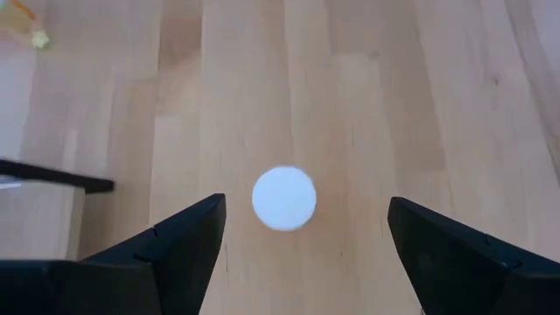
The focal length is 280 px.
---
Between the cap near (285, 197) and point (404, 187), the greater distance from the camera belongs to point (404, 187).
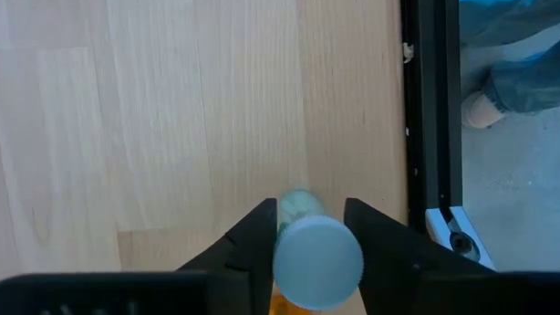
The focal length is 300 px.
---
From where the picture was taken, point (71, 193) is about 139 mm away.
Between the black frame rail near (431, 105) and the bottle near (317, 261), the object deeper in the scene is the black frame rail.
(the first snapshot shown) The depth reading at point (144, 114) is 294 mm.
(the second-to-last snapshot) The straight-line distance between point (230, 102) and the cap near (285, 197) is 138 mm.
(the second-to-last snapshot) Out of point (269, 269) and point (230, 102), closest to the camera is point (269, 269).
